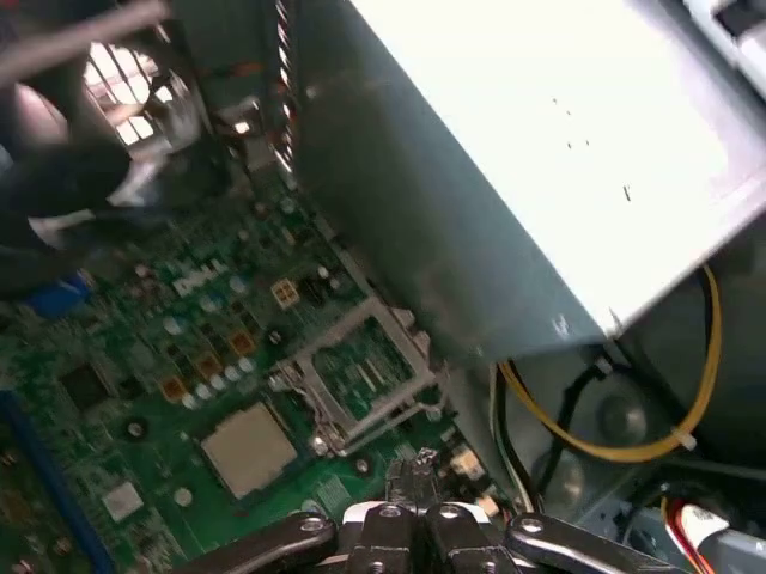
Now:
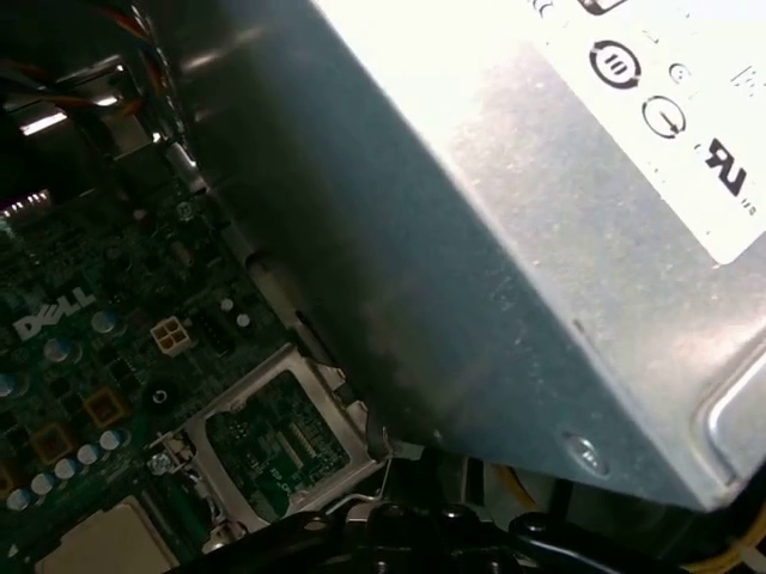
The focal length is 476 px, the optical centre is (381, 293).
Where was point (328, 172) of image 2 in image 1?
[429, 188]
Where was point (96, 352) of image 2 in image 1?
[230, 305]
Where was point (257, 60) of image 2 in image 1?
[393, 128]
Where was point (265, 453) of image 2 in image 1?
[349, 380]
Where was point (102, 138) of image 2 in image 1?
[241, 153]
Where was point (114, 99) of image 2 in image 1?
[248, 127]
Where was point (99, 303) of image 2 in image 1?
[230, 270]
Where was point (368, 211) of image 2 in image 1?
[452, 209]
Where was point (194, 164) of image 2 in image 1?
[291, 171]
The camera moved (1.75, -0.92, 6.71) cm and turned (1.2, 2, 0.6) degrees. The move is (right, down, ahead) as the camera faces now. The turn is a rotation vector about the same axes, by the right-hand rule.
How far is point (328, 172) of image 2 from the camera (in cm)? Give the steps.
Same point in image 1: (429, 188)
Lens distortion: small
Corrected for the turn = (429, 188) rotated by (-1.2, -2, -0.6) degrees = (411, 198)
Shift in x = 411 - 328 = 83 px
Pixels from centre = 411 - 381 = 30 px
Depth = (focal length × move right - pixels from centre × move ahead) / shift = (476 × 1.75 - 30 × 6.71) / 83 = (833 - 201.3) / 83 = 631.7 / 83 = 7.6 cm
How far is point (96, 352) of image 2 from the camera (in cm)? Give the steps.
Same point in image 1: (230, 305)
Lens distortion: small
Corrected for the turn = (230, 305) rotated by (-1.2, -2, -0.6) degrees = (212, 317)
Shift in x = 212 - 96 = 116 px
Pixels from centre = 212 - 381 = -169 px
Depth = (focal length × move right - pixels from centre × move ahead) / shift = (476 × 1.75 - (-169) × 6.71) / 116 = (833 - (-1133.99)) / 116 = 1966.99 / 116 = 17.0 cm
